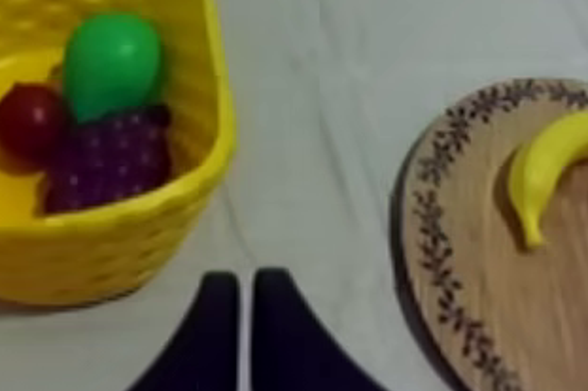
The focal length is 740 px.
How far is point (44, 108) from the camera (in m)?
0.415
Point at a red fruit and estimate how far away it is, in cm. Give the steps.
Pixel: (27, 118)
Endpoints: (13, 153), (46, 87)
Span in pixels = √((46 - 13)² + (153 - 87)²) = 74 px
True span ≈ 4.3 cm
Distance = focal length × true span / span in pixels = 740 × 4.3 / 74 = 43.0 cm
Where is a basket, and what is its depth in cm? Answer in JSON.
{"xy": [48, 254], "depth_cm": 31.3}
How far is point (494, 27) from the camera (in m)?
0.580
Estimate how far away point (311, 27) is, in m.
0.559
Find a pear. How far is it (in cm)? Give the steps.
Pixel: (112, 59)
Endpoints: (61, 75), (161, 55)
Span in pixels = √((161 - 61)² + (75 - 55)²) = 102 px
True span ≈ 6.1 cm
Distance = focal length × true span / span in pixels = 740 × 6.1 / 102 = 44.3 cm
